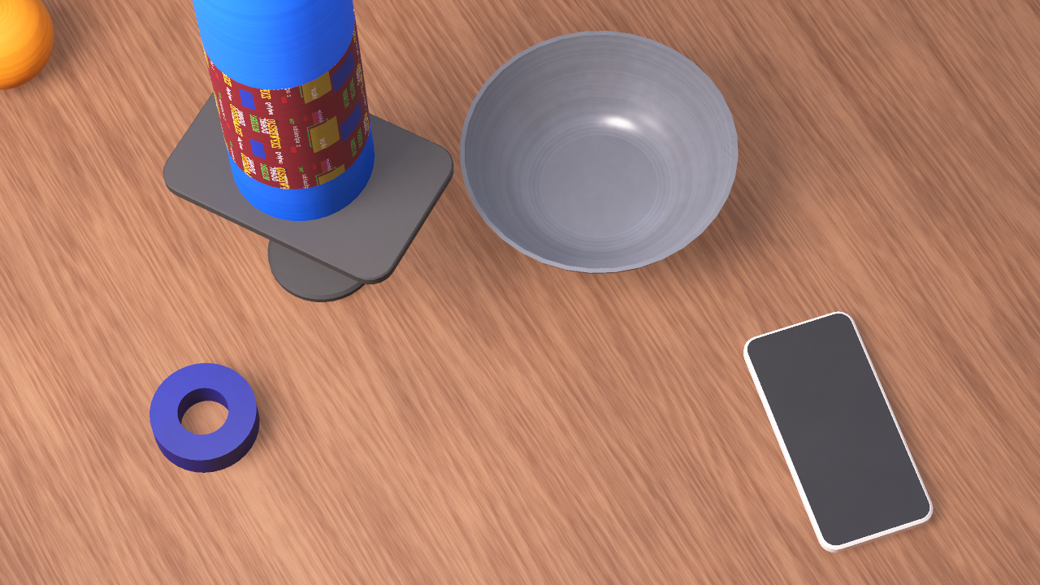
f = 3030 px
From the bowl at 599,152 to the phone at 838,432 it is 0.25 meters.
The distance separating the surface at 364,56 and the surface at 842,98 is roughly 0.32 meters.
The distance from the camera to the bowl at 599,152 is 1.98 meters.
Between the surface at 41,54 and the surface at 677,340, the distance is 0.46 meters.
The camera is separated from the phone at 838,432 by 1.88 meters.
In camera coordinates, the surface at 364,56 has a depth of 2.02 meters.
